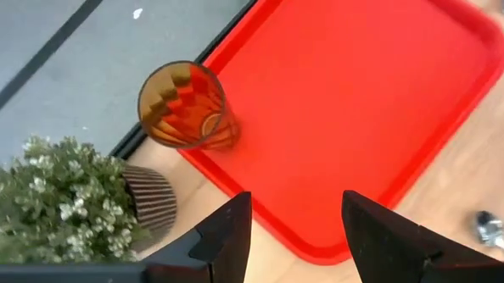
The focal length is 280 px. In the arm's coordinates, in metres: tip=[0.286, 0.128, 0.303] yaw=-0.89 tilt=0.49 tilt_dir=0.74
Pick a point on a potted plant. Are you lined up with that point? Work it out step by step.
Potted plant: at (64, 199)
Where the gripper would land: (287, 196)
Gap right in the image ≈ -0.195 m
Gap up in the image ≈ -0.001 m
Image right, in the arm's axes = (cos(yaw), sin(yaw)) = (cos(-0.89), sin(-0.89)) = (0.629, -0.777)
Image up, in the arm's axes = (-sin(yaw), cos(yaw)) = (0.777, 0.629)
Move = gap right * image right + gap up * image up = -0.195 * (0.629, -0.777) + (-0.001) * (0.777, 0.629) = (-0.123, 0.151) m
New position = tip + move = (0.286, 0.128) + (-0.123, 0.151) = (0.163, 0.279) m
Length of the move = sqrt((-0.123)^2 + 0.151^2) = 0.195 m
Lined up (within 0.02 m)? 0.195 >= 0.02, so no
